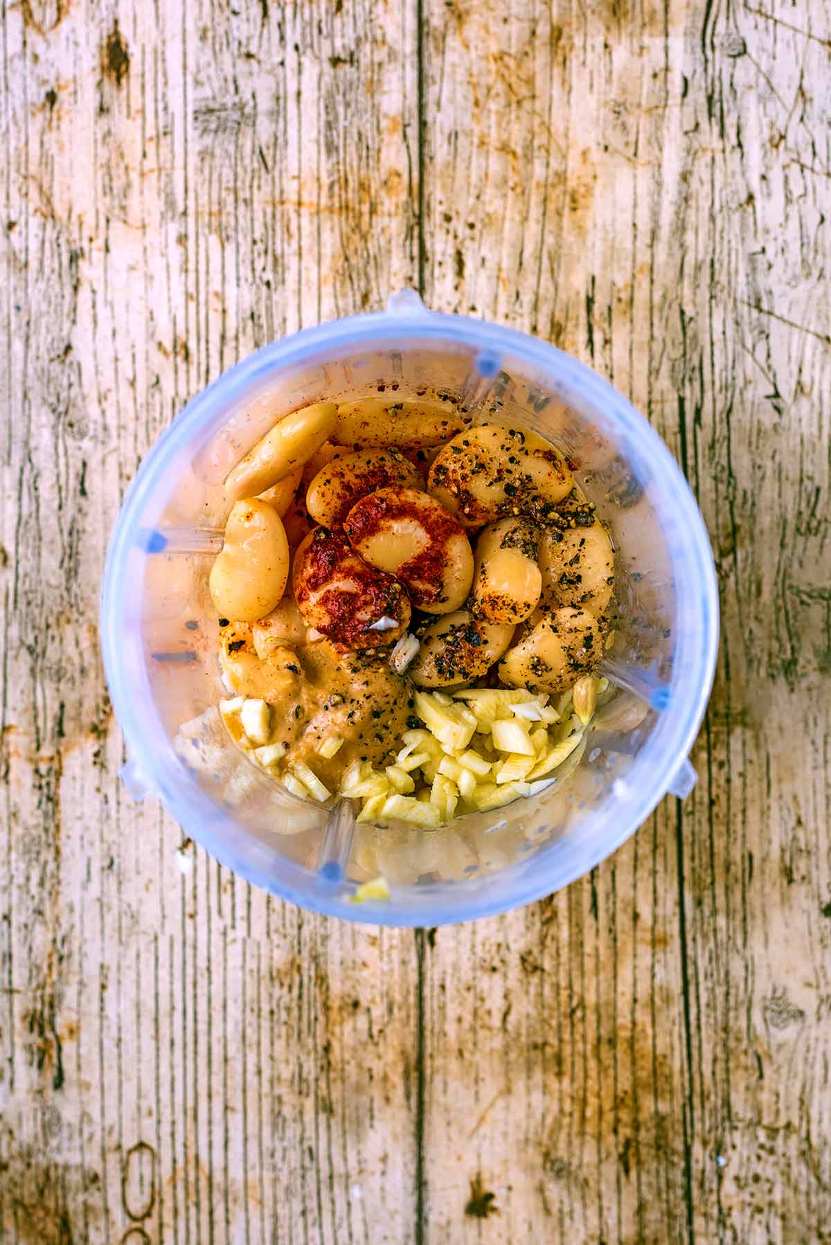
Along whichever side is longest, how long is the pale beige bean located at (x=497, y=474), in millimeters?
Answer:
25mm.
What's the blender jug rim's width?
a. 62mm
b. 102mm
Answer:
b.
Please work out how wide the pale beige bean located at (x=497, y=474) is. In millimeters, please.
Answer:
17mm.
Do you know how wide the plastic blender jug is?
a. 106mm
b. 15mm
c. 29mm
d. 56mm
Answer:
a.
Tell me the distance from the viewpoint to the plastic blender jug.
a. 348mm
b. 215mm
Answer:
b.
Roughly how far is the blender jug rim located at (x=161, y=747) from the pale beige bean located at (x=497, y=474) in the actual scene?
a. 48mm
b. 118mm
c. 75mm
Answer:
c.
